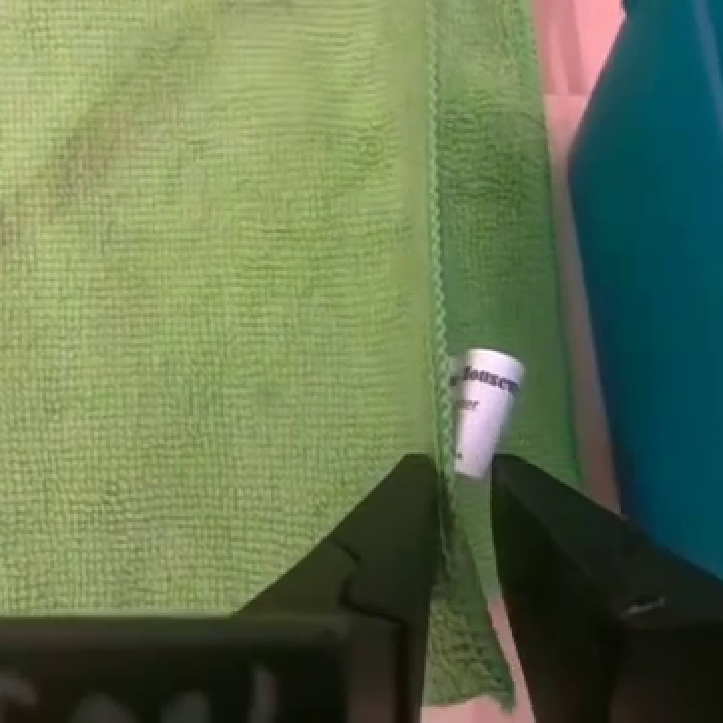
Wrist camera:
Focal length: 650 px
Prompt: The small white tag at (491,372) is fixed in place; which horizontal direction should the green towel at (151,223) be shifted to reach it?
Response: right

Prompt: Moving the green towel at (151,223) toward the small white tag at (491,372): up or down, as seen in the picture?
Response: down

